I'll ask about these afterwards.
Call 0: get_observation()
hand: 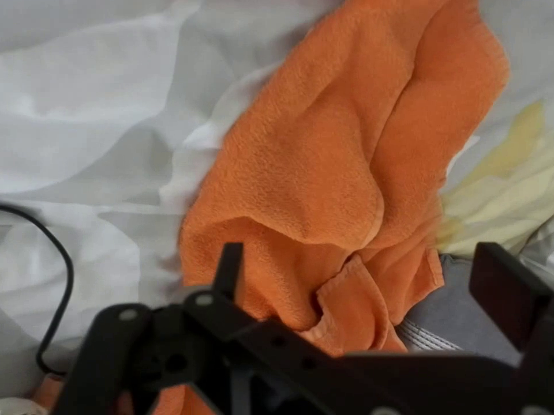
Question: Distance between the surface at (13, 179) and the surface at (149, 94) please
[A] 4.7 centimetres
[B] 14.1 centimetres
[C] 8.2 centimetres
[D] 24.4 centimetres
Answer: C

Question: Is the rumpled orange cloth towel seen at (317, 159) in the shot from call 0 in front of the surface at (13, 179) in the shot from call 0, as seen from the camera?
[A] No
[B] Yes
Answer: A

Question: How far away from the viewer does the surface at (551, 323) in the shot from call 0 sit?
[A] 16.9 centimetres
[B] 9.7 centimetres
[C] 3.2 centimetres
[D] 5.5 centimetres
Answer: B

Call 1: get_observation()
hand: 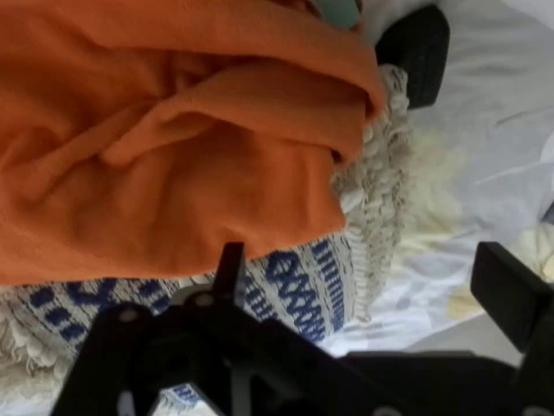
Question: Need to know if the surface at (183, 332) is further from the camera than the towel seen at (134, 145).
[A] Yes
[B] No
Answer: B

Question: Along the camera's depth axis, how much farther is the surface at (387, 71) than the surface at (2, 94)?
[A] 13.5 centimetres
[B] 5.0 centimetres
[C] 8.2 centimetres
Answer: C

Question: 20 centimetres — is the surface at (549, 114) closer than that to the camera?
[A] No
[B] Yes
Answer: A

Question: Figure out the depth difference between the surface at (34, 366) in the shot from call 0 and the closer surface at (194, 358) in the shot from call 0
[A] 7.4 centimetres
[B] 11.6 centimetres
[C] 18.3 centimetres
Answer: C

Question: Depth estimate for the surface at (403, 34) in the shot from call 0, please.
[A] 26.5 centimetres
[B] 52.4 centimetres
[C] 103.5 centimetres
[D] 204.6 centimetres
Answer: A

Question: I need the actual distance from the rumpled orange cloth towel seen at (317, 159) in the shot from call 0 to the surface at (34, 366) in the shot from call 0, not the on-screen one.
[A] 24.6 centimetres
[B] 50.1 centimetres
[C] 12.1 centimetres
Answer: A

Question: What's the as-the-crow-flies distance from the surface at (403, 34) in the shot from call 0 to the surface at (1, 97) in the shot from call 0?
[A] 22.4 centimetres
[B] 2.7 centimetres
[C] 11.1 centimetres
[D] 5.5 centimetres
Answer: A

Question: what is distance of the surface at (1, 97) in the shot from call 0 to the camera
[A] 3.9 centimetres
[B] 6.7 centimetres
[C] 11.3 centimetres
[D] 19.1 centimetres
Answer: D

